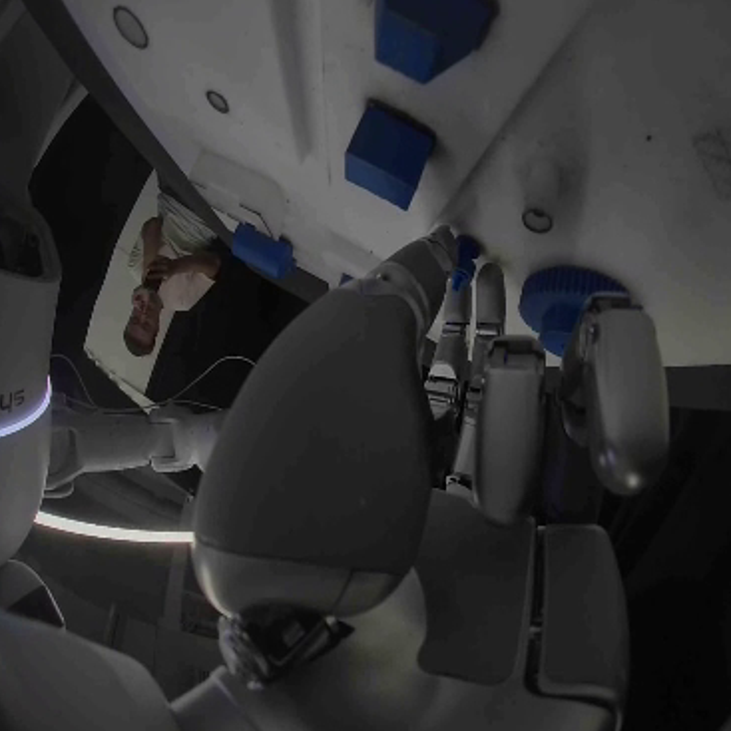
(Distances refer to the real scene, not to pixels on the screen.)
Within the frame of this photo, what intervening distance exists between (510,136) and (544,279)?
63 millimetres

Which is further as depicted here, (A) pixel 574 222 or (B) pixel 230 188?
(B) pixel 230 188

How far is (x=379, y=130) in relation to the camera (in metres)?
0.065

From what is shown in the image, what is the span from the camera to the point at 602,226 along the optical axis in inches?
2.57

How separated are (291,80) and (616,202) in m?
0.115

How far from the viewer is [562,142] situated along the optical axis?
0.170 feet

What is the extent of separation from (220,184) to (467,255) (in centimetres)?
16.2

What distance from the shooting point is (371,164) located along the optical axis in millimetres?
66

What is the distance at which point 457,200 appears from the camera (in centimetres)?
9.9

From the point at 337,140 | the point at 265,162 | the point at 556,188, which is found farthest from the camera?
the point at 265,162

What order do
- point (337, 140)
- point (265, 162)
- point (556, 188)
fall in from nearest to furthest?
point (556, 188) < point (337, 140) < point (265, 162)

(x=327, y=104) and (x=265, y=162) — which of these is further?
(x=265, y=162)

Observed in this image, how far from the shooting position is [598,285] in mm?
84

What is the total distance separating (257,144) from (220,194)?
69 millimetres

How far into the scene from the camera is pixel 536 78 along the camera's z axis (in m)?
0.040

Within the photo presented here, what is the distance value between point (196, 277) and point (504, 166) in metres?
1.509

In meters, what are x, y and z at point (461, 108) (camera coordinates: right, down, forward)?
(0.024, -0.053, 0.054)

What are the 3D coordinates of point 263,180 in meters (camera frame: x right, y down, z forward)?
(-0.069, -0.095, 0.154)

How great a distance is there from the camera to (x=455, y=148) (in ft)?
0.220

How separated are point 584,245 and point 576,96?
0.055 m

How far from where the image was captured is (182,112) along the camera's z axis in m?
0.109

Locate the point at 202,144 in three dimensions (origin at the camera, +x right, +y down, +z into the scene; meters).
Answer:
(-0.117, -0.117, 0.142)
